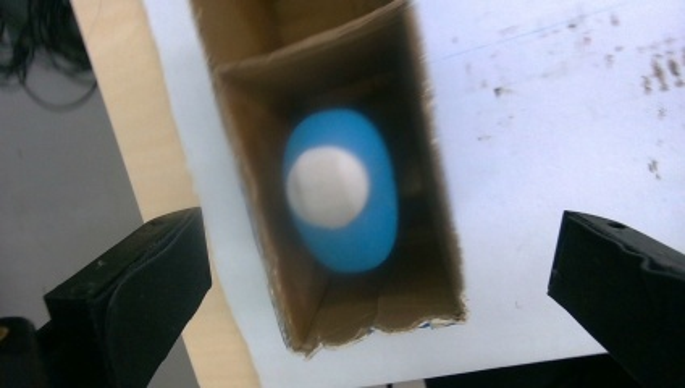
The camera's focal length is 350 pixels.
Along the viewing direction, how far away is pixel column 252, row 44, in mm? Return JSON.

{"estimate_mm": 237}

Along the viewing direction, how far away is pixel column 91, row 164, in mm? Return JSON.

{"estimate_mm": 1133}

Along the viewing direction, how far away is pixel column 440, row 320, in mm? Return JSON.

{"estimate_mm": 174}

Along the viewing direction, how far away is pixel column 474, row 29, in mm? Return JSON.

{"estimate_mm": 300}

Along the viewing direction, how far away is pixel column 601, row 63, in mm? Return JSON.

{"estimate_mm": 289}

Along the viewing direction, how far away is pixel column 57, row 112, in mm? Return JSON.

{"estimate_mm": 1125}

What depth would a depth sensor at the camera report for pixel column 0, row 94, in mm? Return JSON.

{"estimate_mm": 1151}

